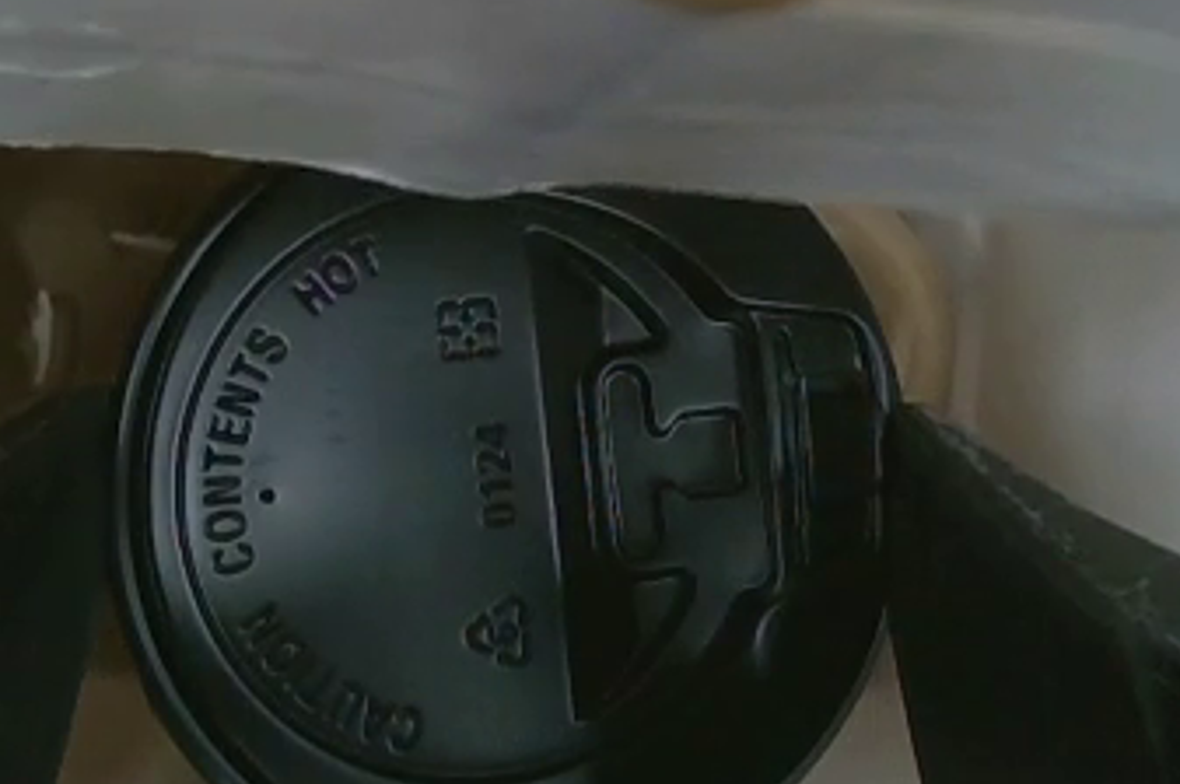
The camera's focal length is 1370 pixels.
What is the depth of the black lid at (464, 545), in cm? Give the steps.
True span ≈ 7.7 cm
Opposite edges: (119, 525), (881, 570)
Apparent span = √((881 − 119)² + (570 − 525)²) = 763 px
Distance from the camera = focal length × true span / apparent span = 1370 × 7.7 / 763 = 13.8 cm
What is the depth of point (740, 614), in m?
0.138
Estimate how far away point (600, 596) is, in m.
0.138
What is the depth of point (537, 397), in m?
0.141
